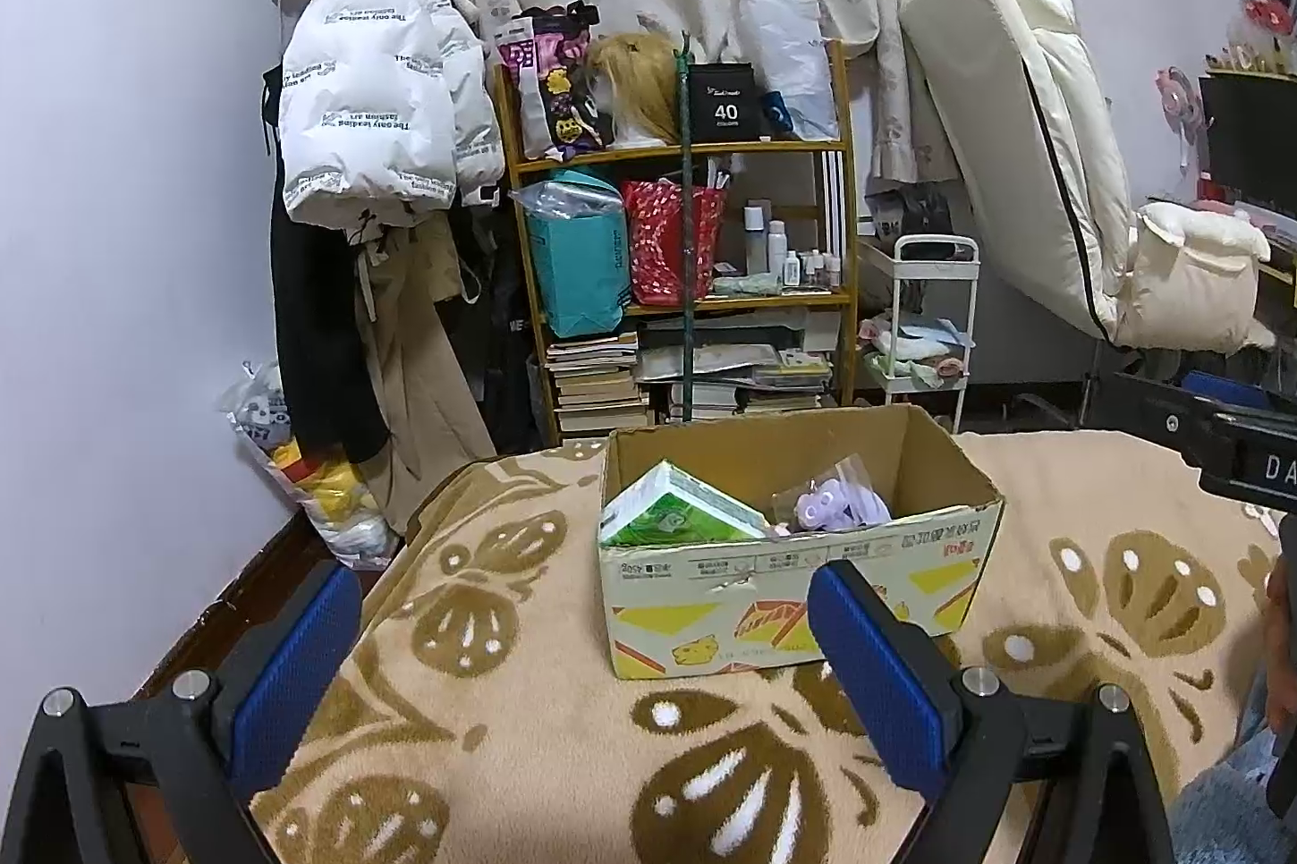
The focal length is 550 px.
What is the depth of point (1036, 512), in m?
0.386
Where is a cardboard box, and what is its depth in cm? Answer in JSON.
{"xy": [690, 610], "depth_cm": 29.0}
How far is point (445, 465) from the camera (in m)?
1.195
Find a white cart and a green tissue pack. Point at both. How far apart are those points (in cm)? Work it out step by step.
White cart: at (903, 271), depth ≈ 87.4 cm
Green tissue pack: at (670, 505), depth ≈ 25.8 cm
Gap across the image ≈ 62.2 cm
Depth gap = 87.4 - 25.8 = 61.6 cm
Total distance = √(gap across the image² + depth gap²) = √(62.2² + 61.6²) = 87.5 cm
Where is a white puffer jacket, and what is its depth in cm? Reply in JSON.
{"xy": [386, 110], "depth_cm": 69.6}
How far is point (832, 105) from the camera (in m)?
0.916
